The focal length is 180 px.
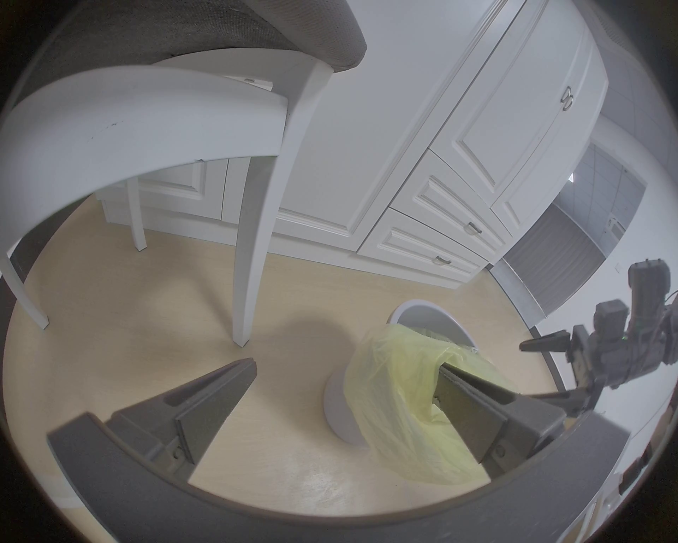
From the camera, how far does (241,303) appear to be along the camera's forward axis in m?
0.223

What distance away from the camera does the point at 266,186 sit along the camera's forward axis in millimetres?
125

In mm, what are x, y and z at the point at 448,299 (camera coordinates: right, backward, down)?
(580, -873, 148)

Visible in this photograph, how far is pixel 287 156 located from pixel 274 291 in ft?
1.241

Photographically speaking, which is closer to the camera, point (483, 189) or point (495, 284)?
point (483, 189)

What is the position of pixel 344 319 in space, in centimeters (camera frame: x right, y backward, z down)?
(1.6, -49.1, 12.9)

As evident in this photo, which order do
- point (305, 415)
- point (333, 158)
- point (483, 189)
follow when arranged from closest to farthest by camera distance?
point (305, 415), point (333, 158), point (483, 189)

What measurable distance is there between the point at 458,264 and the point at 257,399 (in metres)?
0.902

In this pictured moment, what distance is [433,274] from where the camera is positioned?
31.43 inches

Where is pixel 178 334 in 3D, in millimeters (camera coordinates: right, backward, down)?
(-304, -267, 120)

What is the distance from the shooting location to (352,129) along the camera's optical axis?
31.5 centimetres

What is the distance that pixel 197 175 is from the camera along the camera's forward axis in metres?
0.307

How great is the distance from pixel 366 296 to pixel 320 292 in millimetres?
169

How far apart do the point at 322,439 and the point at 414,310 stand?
0.949 ft

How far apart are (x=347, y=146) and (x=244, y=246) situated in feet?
1.041

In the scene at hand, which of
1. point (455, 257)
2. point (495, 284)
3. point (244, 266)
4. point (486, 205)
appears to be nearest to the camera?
point (244, 266)

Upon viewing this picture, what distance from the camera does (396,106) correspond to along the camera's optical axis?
11.25 inches

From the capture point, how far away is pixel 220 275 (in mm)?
400

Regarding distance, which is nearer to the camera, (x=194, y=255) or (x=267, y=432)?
(x=267, y=432)

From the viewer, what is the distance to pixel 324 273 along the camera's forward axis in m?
0.583

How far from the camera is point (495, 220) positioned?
23.23 inches

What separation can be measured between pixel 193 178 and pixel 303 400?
1.694 feet

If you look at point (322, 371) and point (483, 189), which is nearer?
point (322, 371)
